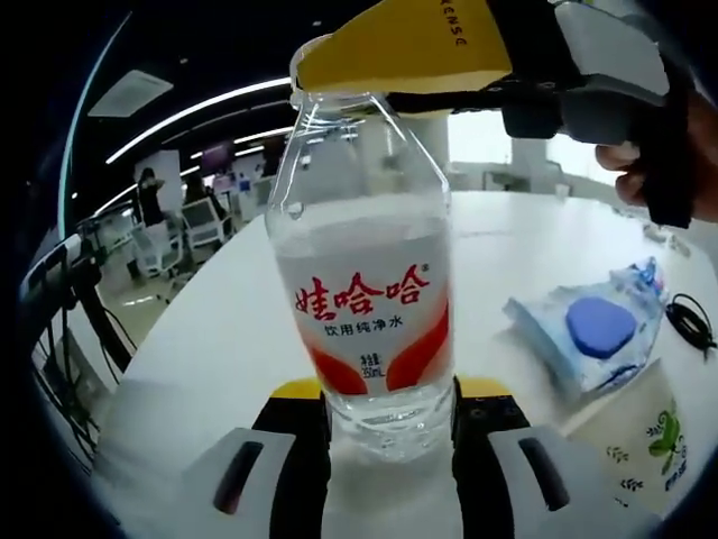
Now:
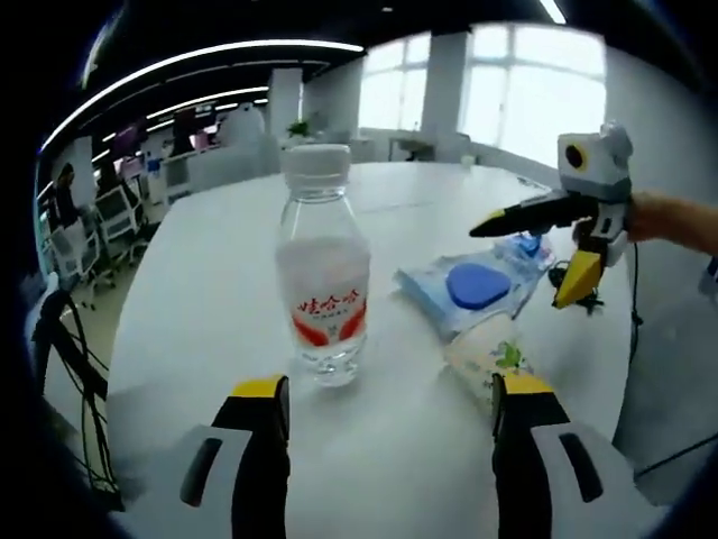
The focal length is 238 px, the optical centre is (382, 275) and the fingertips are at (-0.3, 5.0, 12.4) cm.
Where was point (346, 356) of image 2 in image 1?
[413, 419]
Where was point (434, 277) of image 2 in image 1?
[553, 313]
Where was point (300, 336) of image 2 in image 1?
[318, 371]
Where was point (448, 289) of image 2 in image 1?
[569, 329]
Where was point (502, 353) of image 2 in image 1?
[660, 431]
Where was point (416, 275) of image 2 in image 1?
[533, 308]
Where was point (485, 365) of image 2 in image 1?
[635, 453]
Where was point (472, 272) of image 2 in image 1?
[596, 308]
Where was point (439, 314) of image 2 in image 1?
[563, 365]
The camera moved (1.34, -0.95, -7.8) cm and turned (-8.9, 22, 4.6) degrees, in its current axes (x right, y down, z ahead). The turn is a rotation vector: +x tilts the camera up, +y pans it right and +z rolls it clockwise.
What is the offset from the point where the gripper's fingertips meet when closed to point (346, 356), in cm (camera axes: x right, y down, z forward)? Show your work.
Match in image 1: (413, 419)
Lens distortion: too large to triangulate
Depth by eye ≈ 16.0 cm
Right of the camera ≈ -2.5 cm
Down from the camera ≈ 5.7 cm
Offset = (right, down, depth) - fingertips = (-2.5, 5.7, 16.0) - (-0.3, 5.0, 12.4) = (-2.2, 0.7, 3.6) cm
Between the fingers? no
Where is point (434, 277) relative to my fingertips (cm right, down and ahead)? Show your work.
Match in image 1: (553, 313)
Lens distortion: too large to triangulate
Depth by eye ≈ 30.4 cm
Right of the camera ≈ 6.8 cm
Down from the camera ≈ 0.3 cm
Offset = (right, down, depth) - fingertips = (6.8, 0.3, 30.4) - (-0.3, 5.0, 12.4) = (7.1, -4.7, 18.0) cm
Between the fingers? no
